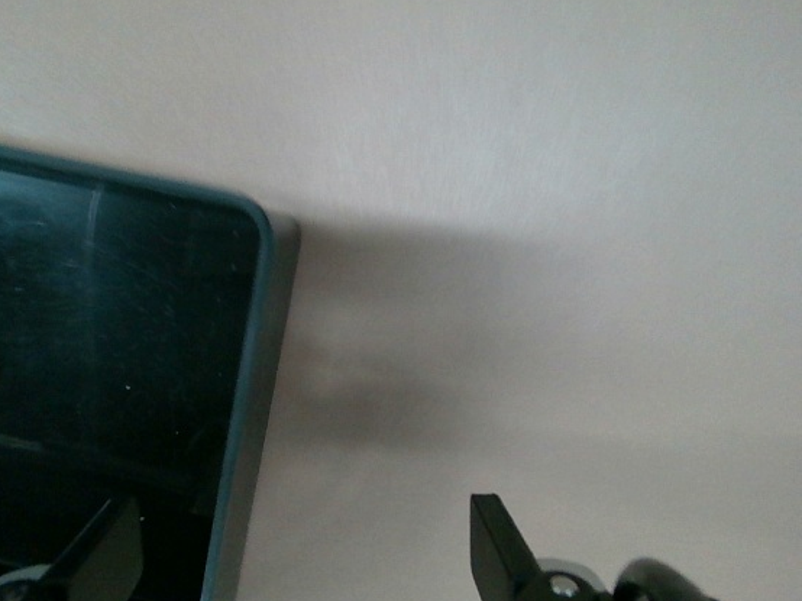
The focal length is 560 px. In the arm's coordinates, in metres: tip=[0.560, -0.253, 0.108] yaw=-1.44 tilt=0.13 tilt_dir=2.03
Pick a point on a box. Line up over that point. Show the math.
Box: at (245, 384)
Where the gripper would land: (346, 383)
Error right in the picture ≈ -0.036 m
Error up in the picture ≈ 0.015 m
Picture right, in the arm's axes = (cos(yaw), sin(yaw)) = (cos(-1.44), sin(-1.44)) = (0.130, -0.991)
Picture up, in the arm's axes = (-sin(yaw), cos(yaw)) = (0.991, 0.130)
Move = error right · picture right + error up · picture up = -0.036 · (0.130, -0.991) + 0.015 · (0.991, 0.130) = (0.010, 0.038) m
Target = tip + move = (0.560, -0.253) + (0.010, 0.038) = (0.570, -0.215) m
Length of the move = √(0.010² + 0.038²) = 0.039 m
Lined up to begin with (within 0.02 m)? 0.039 ≥ 0.02, so no
